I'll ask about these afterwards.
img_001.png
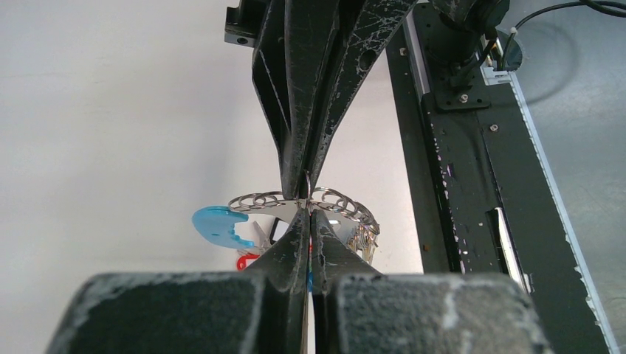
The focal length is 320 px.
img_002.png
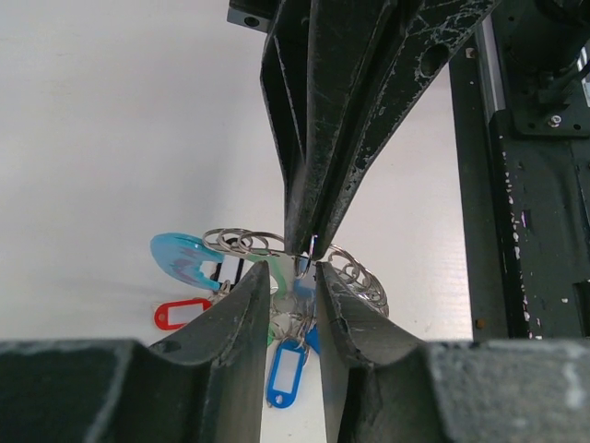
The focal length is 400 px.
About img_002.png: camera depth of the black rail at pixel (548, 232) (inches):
12.9
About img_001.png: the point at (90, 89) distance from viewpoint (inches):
18.8
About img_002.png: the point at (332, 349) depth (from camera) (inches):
3.2
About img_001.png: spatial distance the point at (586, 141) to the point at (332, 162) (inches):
12.4
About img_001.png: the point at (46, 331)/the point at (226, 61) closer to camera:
point at (46, 331)
